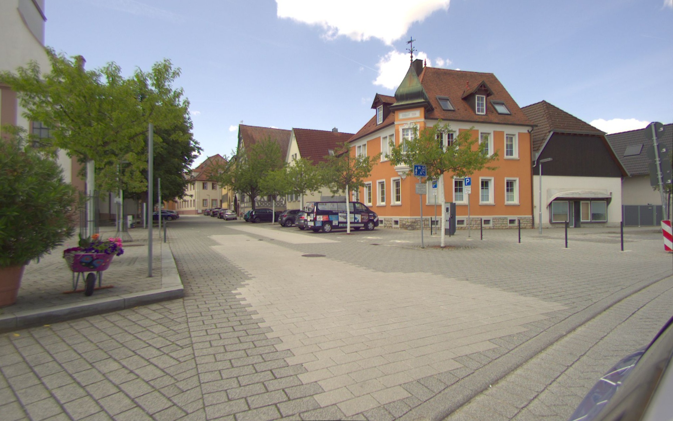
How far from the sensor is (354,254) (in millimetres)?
11157

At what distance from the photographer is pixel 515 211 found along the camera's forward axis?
26.0m

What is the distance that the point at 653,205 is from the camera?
29.9m

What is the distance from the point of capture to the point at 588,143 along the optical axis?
2768cm

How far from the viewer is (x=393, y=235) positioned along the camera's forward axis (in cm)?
1911

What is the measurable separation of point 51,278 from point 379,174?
23222mm

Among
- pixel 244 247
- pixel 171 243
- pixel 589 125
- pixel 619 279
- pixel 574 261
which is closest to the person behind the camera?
pixel 619 279

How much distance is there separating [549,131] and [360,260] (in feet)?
80.5

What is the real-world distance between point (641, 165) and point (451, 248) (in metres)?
30.7

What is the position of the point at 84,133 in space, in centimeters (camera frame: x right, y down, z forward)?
(-550, -155, 774)

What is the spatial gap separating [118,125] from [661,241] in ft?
65.4

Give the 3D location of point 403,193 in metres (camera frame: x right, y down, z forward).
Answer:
(5.10, -0.90, 24.70)

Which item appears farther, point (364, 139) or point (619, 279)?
point (364, 139)

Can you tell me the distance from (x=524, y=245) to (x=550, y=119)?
61.9 feet

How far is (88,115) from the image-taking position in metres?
8.71

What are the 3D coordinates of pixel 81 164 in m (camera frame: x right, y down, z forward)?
(-21.45, -3.49, 29.74)

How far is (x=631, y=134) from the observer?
115 ft

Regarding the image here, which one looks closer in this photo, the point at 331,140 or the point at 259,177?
the point at 259,177

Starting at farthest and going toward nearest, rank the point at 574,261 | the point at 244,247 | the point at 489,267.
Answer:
the point at 244,247, the point at 574,261, the point at 489,267

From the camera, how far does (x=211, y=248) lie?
1276 centimetres

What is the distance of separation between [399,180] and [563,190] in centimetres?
1286

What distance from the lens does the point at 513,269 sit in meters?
8.45
